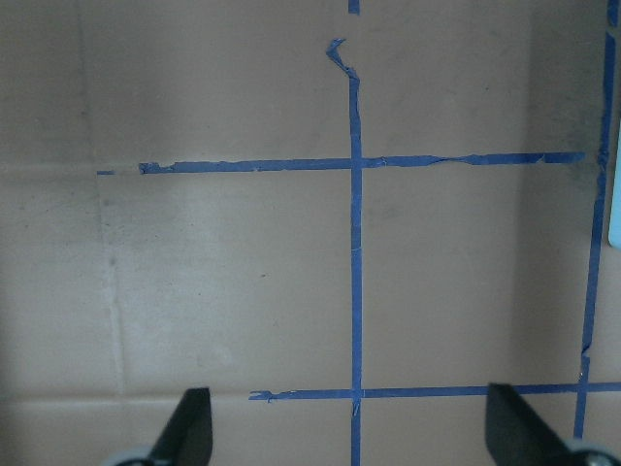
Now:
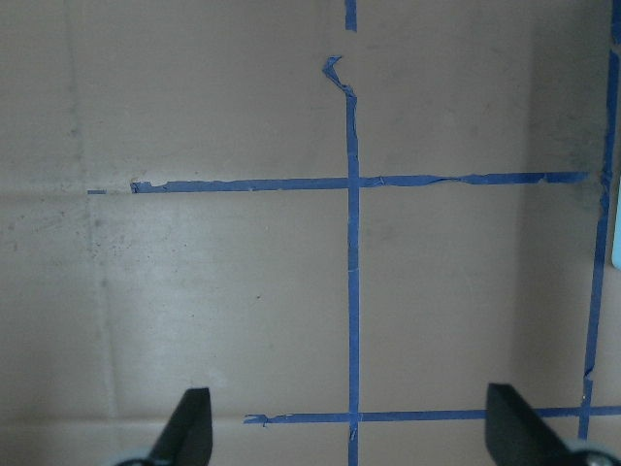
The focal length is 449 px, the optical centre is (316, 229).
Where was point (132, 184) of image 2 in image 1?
[140, 165]
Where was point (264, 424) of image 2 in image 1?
[269, 400]
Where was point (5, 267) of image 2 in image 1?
[16, 246]
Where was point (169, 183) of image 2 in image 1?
[176, 163]
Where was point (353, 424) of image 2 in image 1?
[356, 400]
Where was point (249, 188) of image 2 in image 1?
[255, 169]
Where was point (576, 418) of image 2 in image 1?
[574, 395]
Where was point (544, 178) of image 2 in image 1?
[543, 158]
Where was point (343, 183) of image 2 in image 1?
[347, 164]
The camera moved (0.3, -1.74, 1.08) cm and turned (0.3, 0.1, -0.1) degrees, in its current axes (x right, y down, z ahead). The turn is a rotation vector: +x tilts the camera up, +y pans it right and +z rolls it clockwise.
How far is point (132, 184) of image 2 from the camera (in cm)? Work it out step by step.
Same point in image 1: (140, 165)
Lens distortion: small
Without the rotation = (140, 165) rotated by (-0.3, -0.1, 0.1) degrees = (139, 167)
Parallax in y = 167 - 184 = -17 px
Pixels from centre = 167 - 229 = -62 px
Depth = (focal length * move down - pixels from centre * move ahead) / parallax = (449 * (-1.74) - (-62) * 1.08) / (-17) = (-781.26 - (-66.96)) / (-17) = -714.3 / (-17) = 42.0 cm
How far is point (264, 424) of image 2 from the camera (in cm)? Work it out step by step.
Same point in image 1: (269, 400)
Lens distortion: small
Without the rotation = (269, 400) rotated by (-0.3, -0.1, 0.1) degrees = (268, 403)
Parallax in y = 403 - 424 = -21 px
Pixels from centre = 403 - 229 = 174 px
Depth = (focal length * move down - pixels from centre * move ahead) / parallax = (449 * (-1.74) - 174 * 1.08) / (-21) = (-781.26 - 187.92) / (-21) = -969.18 / (-21) = 46.2 cm
